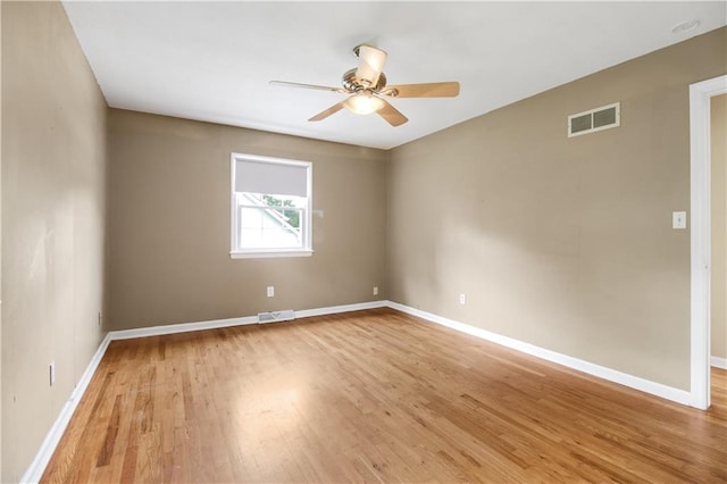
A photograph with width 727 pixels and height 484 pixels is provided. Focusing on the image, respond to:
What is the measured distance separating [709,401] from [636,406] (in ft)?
1.59

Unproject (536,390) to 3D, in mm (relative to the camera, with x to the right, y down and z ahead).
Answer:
(1308, 1119, 2551)

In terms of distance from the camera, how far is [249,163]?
4461 millimetres

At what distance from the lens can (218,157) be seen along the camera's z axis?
13.9ft

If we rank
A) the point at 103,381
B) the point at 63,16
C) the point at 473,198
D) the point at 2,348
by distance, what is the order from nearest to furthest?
the point at 2,348 < the point at 63,16 < the point at 103,381 < the point at 473,198

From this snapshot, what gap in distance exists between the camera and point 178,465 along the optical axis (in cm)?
169

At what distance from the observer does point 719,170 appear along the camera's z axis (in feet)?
9.98

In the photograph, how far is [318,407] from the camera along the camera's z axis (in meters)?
2.27

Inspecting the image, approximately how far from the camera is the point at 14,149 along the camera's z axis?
1428mm

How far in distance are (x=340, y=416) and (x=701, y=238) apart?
2687 millimetres

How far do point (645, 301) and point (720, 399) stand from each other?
0.79 m

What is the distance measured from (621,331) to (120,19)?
13.8 feet

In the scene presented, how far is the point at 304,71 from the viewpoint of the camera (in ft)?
9.29

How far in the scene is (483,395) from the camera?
2.45 metres

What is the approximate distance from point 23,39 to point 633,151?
3.78 meters

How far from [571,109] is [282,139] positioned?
339 centimetres

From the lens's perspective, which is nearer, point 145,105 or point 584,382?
point 584,382

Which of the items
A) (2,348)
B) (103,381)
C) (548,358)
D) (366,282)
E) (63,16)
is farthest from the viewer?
(366,282)

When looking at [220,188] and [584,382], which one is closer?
[584,382]

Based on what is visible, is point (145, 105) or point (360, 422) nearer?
point (360, 422)

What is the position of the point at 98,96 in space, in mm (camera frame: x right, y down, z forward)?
(-2454, -1351, 3127)

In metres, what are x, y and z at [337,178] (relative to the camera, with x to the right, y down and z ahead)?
(-0.38, -0.95, 5.08)

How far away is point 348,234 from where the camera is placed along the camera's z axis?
5.18 meters
